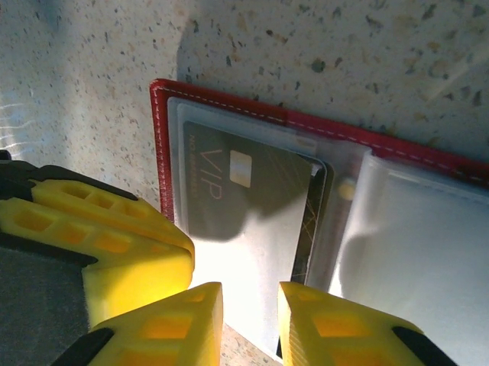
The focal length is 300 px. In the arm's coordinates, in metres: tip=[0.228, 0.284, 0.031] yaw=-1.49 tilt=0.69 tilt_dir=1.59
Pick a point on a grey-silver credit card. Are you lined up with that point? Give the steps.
Grey-silver credit card: at (260, 229)
Where the gripper would land, going straight down: (274, 274)
Offset right in the image: about -0.006 m
Offset up in the image: about 0.017 m
Image right, in the arm's axes = (cos(yaw), sin(yaw)) = (cos(-1.49), sin(-1.49)) = (0.081, -0.997)
Image up, in the arm's axes = (-sin(yaw), cos(yaw)) = (0.997, 0.081)
Move = offset right * image right + offset up * image up = -0.006 * (0.081, -0.997) + 0.017 * (0.997, 0.081) = (0.016, 0.007) m
Goal = tip + move = (0.228, 0.284) + (0.016, 0.007) = (0.244, 0.291) m
Distance to move = sqrt(0.016^2 + 0.007^2) = 0.017 m
Lined up (within 0.02 m)? 0.017 < 0.02, so yes
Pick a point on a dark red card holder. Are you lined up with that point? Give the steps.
Dark red card holder: at (157, 137)
Where the gripper would land, going straight down: (274, 274)
Offset right in the image: about -0.059 m
Offset up in the image: about 0.039 m
Image right, in the arm's axes = (cos(yaw), sin(yaw)) = (cos(-1.49), sin(-1.49)) = (0.081, -0.997)
Image up, in the arm's axes = (-sin(yaw), cos(yaw)) = (0.997, 0.081)
Move = offset right * image right + offset up * image up = -0.059 * (0.081, -0.997) + 0.039 * (0.997, 0.081) = (0.034, 0.062) m
Goal = tip + move = (0.228, 0.284) + (0.034, 0.062) = (0.262, 0.346) m
Distance to move = sqrt(0.034^2 + 0.062^2) = 0.071 m
Lined up (within 0.02 m)? 0.071 >= 0.02, so no
